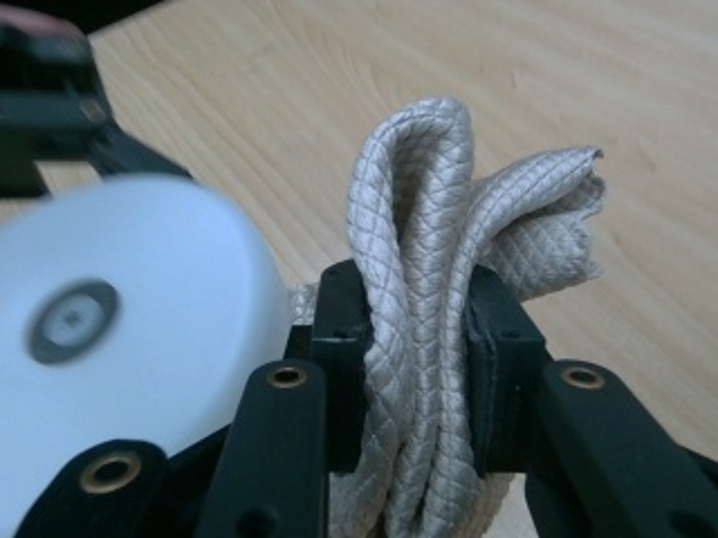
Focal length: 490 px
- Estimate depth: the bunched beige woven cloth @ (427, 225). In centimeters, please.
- 8.6 centimeters
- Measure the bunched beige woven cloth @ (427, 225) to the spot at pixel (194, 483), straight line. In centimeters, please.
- 5.4 centimeters
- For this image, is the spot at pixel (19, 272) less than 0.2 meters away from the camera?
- yes
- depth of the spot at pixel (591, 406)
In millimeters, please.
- 61 millimeters
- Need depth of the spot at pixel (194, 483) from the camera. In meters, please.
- 0.062 meters
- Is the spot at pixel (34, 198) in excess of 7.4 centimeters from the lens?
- yes
